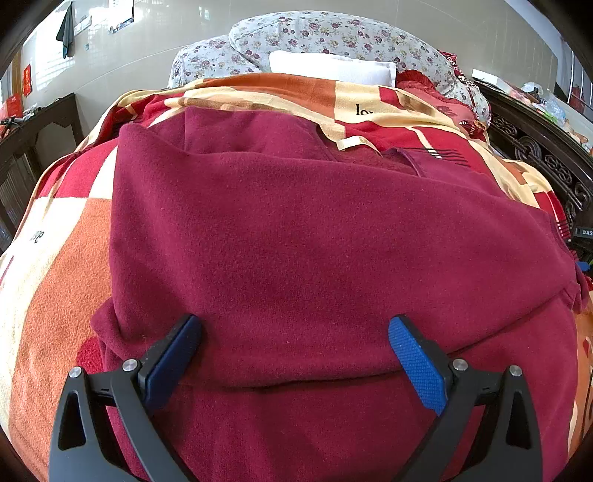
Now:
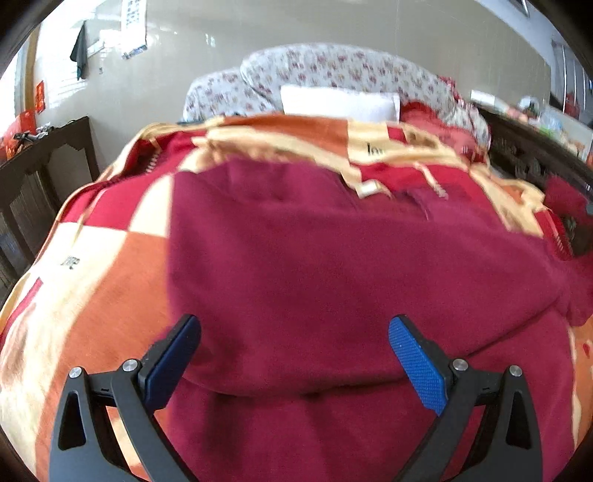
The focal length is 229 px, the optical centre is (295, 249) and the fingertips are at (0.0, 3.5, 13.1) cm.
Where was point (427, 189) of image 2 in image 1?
[421, 150]
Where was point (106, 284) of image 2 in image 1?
[64, 255]
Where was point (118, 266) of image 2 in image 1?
[75, 235]
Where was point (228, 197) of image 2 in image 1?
[176, 148]
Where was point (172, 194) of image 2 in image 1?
[117, 152]
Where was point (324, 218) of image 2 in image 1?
[288, 169]
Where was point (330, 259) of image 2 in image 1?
[299, 223]
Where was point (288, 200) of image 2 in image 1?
[248, 152]
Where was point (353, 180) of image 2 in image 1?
[336, 136]
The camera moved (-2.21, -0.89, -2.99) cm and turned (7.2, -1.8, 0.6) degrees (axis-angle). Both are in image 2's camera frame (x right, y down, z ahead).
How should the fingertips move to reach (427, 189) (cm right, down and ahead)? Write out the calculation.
In image 1: (421, 150)
Lens distortion: too large to triangulate
Estimated depth ≈ 27.7 cm
Right of the camera ≈ 18.8 cm
Down from the camera ≈ -8.6 cm
Offset = (right, down, depth) - fingertips = (18.8, -8.6, 27.7) - (0.0, 3.5, 13.1) = (18.8, -12.1, 14.6) cm
Would the fingertips close on that exact spot? no
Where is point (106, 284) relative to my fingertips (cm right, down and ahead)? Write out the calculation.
In image 1: (64, 255)
Lens distortion: too large to triangulate
Estimated depth ≈ 14.8 cm
Right of the camera ≈ -16.5 cm
Down from the camera ≈ 3.0 cm
Offset = (right, down, depth) - fingertips = (-16.5, 3.0, 14.8) - (0.0, 3.5, 13.1) = (-16.5, -0.5, 1.7) cm
Would the fingertips close on that exact spot? no
